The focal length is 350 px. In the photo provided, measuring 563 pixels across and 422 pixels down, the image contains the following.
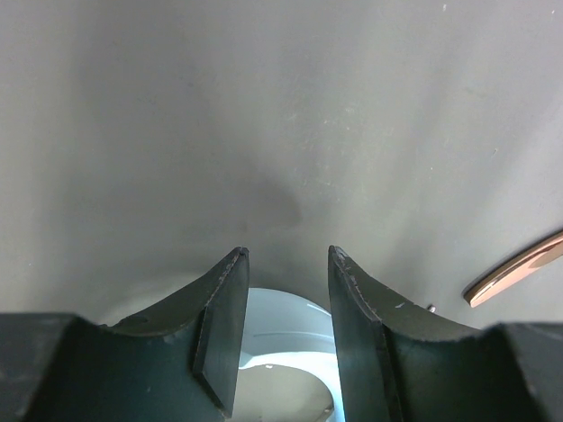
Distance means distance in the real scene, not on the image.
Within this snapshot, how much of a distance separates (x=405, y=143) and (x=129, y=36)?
11.9cm

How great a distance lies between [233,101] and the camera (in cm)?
13.4

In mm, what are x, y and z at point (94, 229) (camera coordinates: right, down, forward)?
(-78, 8, 146)

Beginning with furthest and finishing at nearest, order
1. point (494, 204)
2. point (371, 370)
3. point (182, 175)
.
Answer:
point (494, 204) > point (182, 175) > point (371, 370)

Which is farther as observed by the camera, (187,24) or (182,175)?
(182,175)

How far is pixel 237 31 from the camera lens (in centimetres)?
12.3

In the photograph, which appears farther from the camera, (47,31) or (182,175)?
(182,175)

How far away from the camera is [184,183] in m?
0.145

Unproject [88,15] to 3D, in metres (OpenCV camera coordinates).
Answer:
(-0.062, -0.063, 0.112)

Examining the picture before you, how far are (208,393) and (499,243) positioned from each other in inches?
7.56

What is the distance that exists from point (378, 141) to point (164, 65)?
0.305ft

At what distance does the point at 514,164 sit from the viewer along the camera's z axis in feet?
0.589

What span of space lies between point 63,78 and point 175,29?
0.041 meters

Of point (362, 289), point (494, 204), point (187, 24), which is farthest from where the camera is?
point (494, 204)

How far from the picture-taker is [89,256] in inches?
5.94

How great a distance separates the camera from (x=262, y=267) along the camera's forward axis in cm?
17.4

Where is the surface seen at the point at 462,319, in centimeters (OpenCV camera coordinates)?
(12.1, 7.3, 23.1)

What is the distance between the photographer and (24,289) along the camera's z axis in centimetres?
15.1

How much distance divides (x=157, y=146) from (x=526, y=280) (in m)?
0.238

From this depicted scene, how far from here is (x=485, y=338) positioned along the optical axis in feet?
0.119

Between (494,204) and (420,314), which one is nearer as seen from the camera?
(420,314)

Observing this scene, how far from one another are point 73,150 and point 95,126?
0.013 m

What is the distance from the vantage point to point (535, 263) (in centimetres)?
21.8
